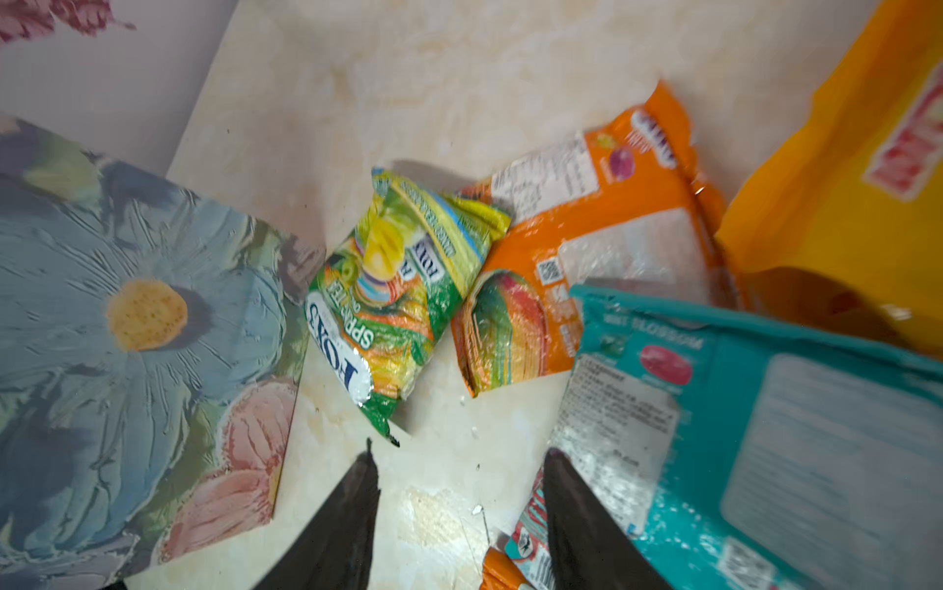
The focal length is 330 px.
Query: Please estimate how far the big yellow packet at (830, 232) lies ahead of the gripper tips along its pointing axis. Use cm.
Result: Something like 4.1 cm.
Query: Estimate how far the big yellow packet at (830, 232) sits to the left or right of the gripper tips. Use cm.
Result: Just about 12.4 cm right.
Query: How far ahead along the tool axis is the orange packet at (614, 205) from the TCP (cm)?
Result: Something like 10.0 cm.
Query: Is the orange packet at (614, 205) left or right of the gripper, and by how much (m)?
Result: About 0.080 m right, I think.
